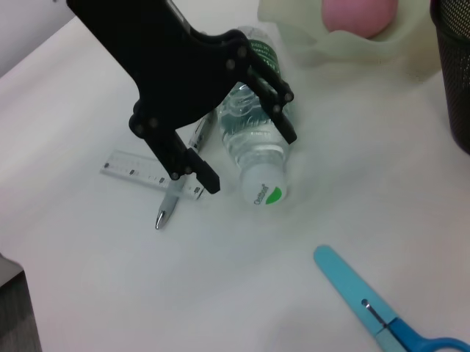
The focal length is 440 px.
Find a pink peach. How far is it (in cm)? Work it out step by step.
Pixel: (360, 16)
Endpoints: (322, 19), (393, 19)
Apparent span = 393 − 322 = 71 px
Actual span ≈ 6.2 cm
Distance from the camera = focal length × actual span ÷ apparent span = 440 × 6.2 ÷ 71 = 38.4 cm
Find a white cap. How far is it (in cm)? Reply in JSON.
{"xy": [266, 192], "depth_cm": 31.7}
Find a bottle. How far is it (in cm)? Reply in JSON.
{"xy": [253, 158], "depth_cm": 32.9}
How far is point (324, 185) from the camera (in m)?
0.338
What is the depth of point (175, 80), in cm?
22.3
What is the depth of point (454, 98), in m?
0.275
